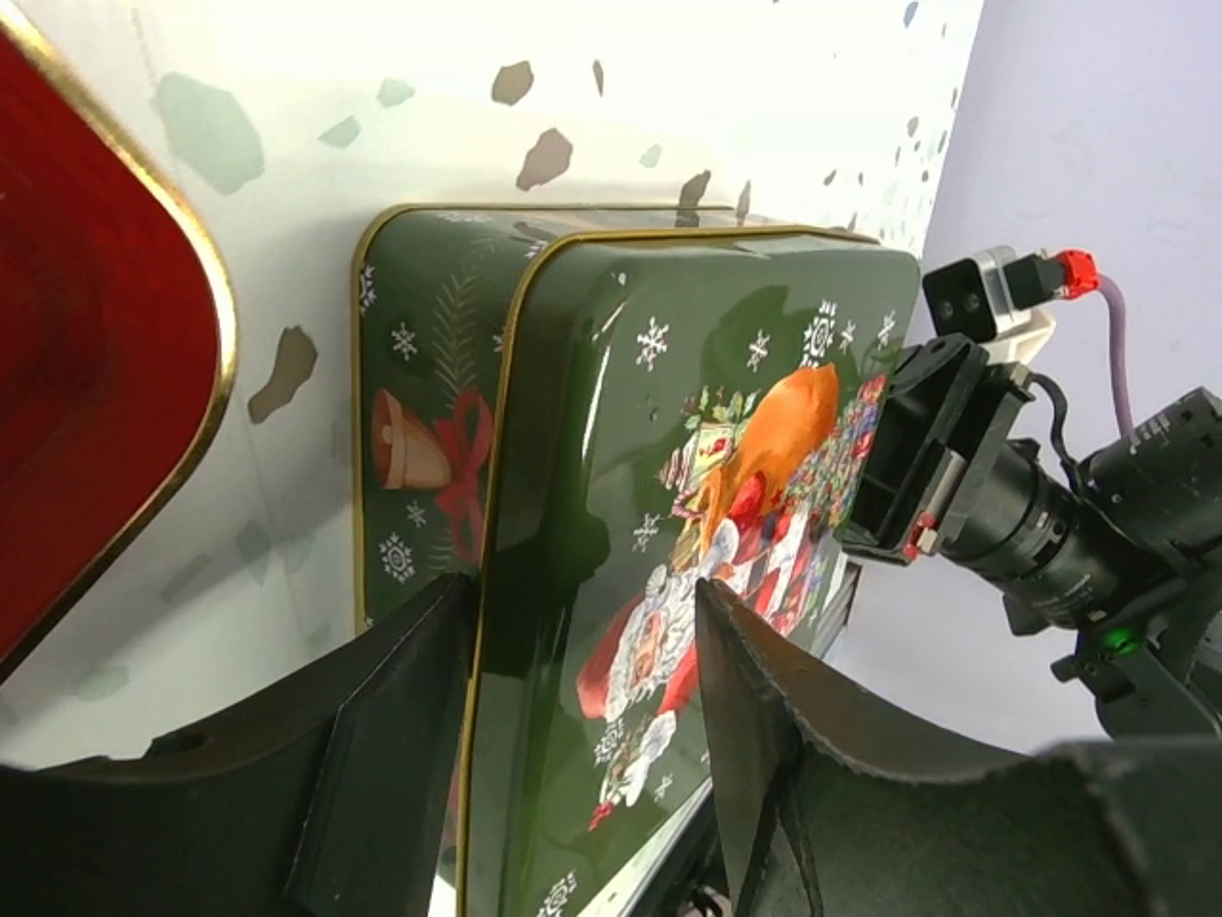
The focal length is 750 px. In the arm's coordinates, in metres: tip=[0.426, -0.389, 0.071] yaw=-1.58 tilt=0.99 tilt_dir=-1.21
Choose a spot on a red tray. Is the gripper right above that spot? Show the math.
Red tray: at (117, 304)
Where the gripper would land: (582, 587)
Offset right in the image ≈ -0.048 m
Offset up in the image ≈ 0.062 m
Image right, in the arm's axes = (cos(yaw), sin(yaw)) = (cos(-1.58), sin(-1.58)) = (-0.009, -1.000)
Image up, in the arm's axes = (-sin(yaw), cos(yaw)) = (1.000, -0.009)
Move = offset right * image right + offset up * image up = -0.048 * (-0.009, -1.000) + 0.062 * (1.000, -0.009) = (0.062, 0.047) m
Goal = tip + move = (0.426, -0.389) + (0.062, 0.047) = (0.488, -0.342) m
Length of the move = sqrt(0.062^2 + 0.047^2) = 0.078 m
Lined up (within 0.02 m)? 0.078 >= 0.02, so no
